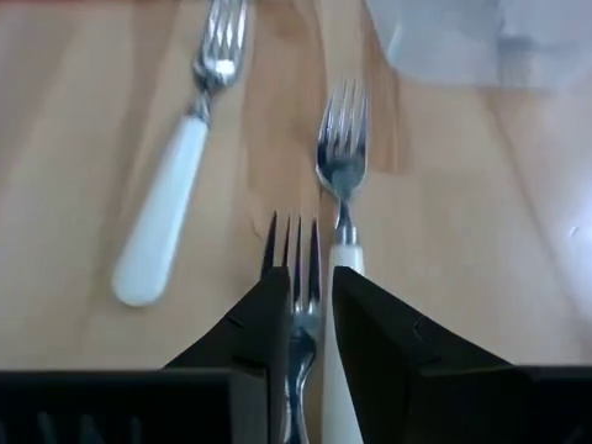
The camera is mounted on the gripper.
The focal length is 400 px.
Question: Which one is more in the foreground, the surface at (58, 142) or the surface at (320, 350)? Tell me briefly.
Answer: Closer: the surface at (320, 350)

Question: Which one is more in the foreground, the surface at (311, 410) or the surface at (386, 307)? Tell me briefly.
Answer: Closer: the surface at (386, 307)

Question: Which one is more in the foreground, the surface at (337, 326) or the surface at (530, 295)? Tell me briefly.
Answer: Closer: the surface at (337, 326)

